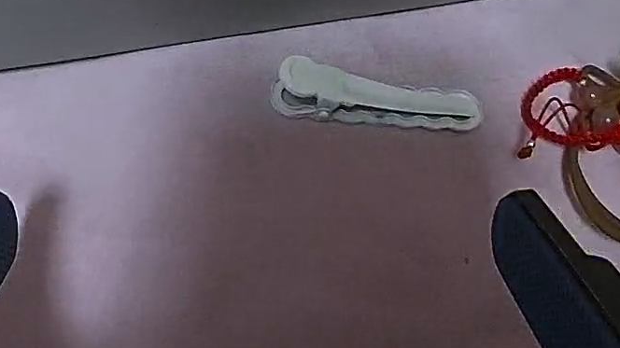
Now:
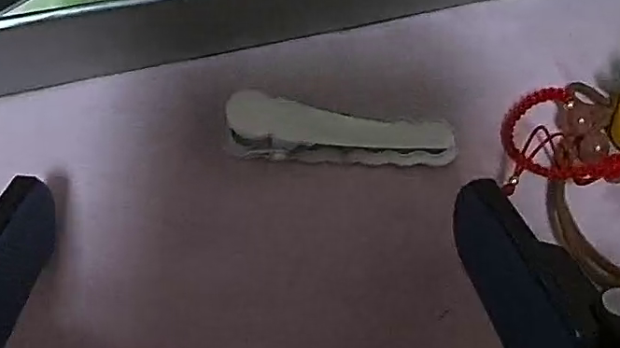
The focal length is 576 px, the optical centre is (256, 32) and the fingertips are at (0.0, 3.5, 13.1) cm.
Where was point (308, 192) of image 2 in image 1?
[346, 146]
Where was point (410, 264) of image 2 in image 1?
[437, 213]
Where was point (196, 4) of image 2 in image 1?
out of view
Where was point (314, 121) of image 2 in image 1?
[355, 86]
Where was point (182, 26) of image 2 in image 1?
[239, 2]
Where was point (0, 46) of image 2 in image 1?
[81, 9]
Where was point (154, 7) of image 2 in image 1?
out of view
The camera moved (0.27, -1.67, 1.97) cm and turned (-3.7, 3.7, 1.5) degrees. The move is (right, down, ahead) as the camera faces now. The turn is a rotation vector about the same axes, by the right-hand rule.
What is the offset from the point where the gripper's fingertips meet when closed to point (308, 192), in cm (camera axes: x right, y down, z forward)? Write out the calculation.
Match in image 1: (346, 146)
Lens distortion: small
Corrected for the turn = (346, 146) rotated by (3.7, -3.7, -1.5) degrees = (310, 105)
Shift in y = 105 − 192 = -87 px
Pixels from centre = 105 − 32 = 73 px
Depth = (focal length × move down − pixels from centre × move ahead) ÷ shift = (576 × (-1.67) − 73 × 1.97) ÷ (-87) = (-961.92 − 143.81) ÷ (-87) = -1105.73 ÷ (-87) = 12.7 cm
Right of the camera = (x − centre x) × depth ÷ focal length = (308 − 256) × 12.7 ÷ 576 = 1.1 cm
Down from the camera = (y − centre y) × depth ÷ focal length = (192 − 32) × 12.7 ÷ 576 = 3.5 cm
Offset = (right, down, depth) − fingertips = (1.1, 3.5, 12.7) − (0.0, 3.5, 13.1) = (1.1, 0.0, -0.4) cm
Is that point where the fingertips would close? yes
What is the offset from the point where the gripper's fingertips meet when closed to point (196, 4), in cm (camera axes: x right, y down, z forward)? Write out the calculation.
Match in image 1: out of view, so can't triangulate
Depth ≈ 12.0 cm
Right of the camera = (x − centre x) × depth ÷ focal length = (196 − 256) × 12.0 ÷ 576 = -1.2 cm
Down from the camera = (y − centre y) × depth ÷ focal length = (4 − 32) × 12.0 ÷ 576 = -0.6 cm
Offset = (right, down, depth) − fingertips = (-1.2, -0.6, 12.0) − (0.0, 3.5, 13.1) = (-1.2, -4.1, -1.1) cm
Is that point where the fingertips would close? no
